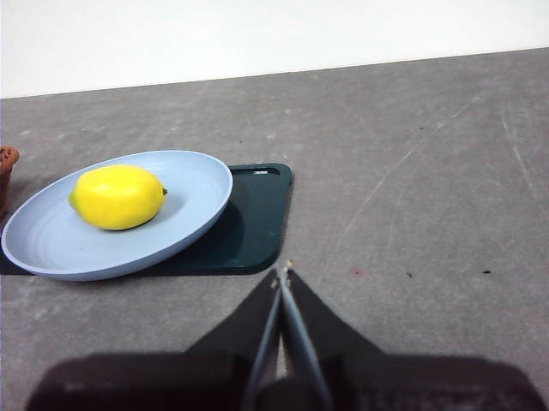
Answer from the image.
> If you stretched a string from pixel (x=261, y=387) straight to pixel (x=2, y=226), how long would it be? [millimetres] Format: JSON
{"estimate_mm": 418}
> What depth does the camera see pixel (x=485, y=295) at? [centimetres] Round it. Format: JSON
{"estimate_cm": 26}
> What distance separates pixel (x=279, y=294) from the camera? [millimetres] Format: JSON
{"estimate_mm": 110}
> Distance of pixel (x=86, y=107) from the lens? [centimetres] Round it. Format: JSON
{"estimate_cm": 69}
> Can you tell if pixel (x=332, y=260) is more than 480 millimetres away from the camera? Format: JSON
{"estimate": false}
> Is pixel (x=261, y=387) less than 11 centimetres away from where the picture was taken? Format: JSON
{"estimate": true}
